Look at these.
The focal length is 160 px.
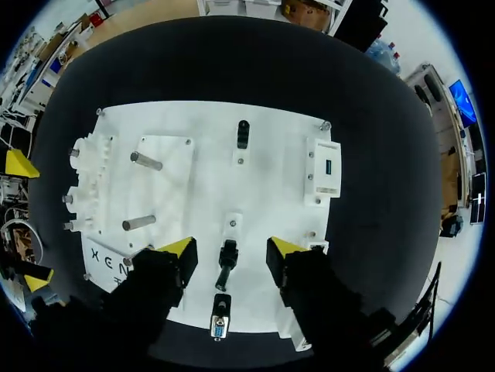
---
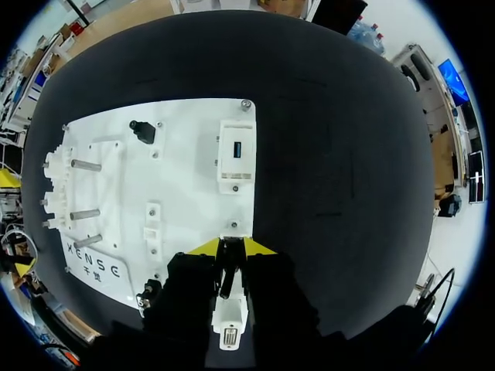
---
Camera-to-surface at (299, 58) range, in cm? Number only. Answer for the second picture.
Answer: 15.8
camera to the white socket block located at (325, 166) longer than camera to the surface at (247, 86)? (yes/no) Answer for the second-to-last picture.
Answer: No
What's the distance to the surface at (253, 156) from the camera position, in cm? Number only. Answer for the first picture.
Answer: 14.6
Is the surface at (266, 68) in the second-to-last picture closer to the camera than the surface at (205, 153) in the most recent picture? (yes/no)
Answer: No
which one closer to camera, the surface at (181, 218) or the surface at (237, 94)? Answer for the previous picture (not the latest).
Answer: surface at (181, 218)
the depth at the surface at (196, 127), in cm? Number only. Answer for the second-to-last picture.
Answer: 15.0
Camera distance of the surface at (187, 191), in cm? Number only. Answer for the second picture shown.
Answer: 14.0
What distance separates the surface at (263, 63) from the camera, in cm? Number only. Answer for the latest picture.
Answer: 15.6
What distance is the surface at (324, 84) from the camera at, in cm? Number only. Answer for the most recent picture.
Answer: 15.7
